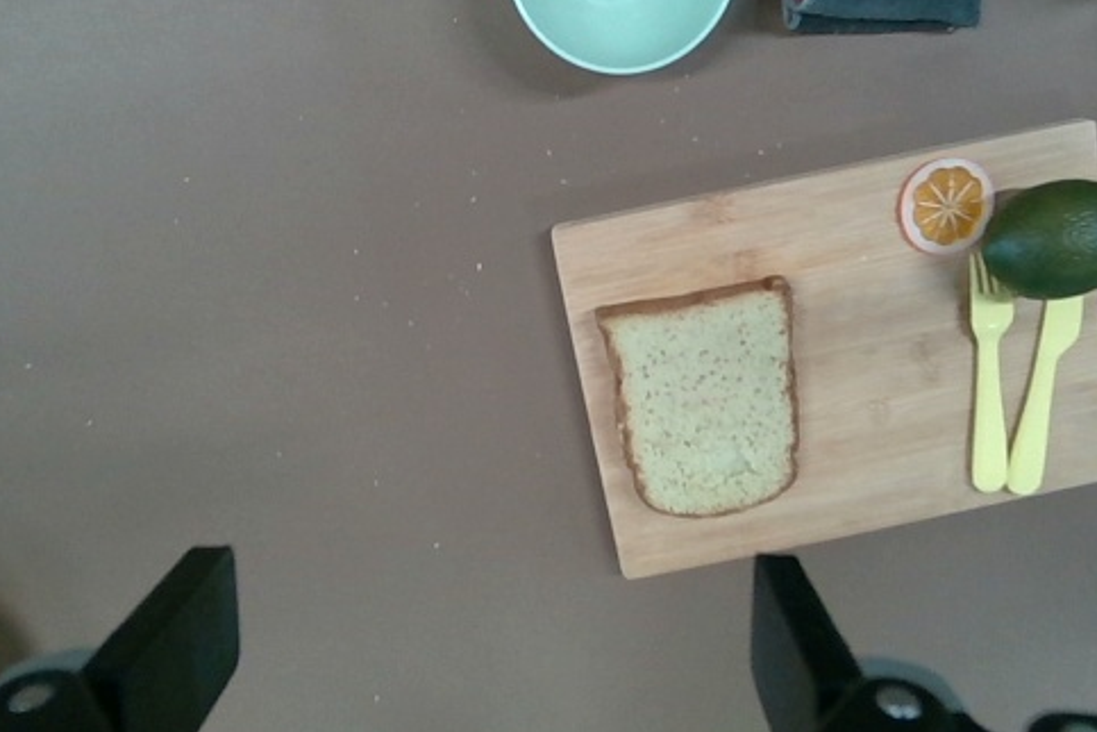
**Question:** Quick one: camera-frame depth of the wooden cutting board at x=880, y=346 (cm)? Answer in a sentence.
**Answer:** Measured from the camera, the wooden cutting board at x=880, y=346 is 54.0 centimeters away.

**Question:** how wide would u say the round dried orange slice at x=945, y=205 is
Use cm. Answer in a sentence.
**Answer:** Width-wise, the round dried orange slice at x=945, y=205 comes in at 5.4 centimeters.

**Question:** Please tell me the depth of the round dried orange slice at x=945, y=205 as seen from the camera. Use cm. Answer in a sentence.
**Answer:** Measured from the camera, the round dried orange slice at x=945, y=205 is 51.5 centimeters away.

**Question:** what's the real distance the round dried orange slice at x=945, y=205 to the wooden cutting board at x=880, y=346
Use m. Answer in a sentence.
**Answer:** Going straight from the round dried orange slice at x=945, y=205 to the wooden cutting board at x=880, y=346 covers 0.094 meters.

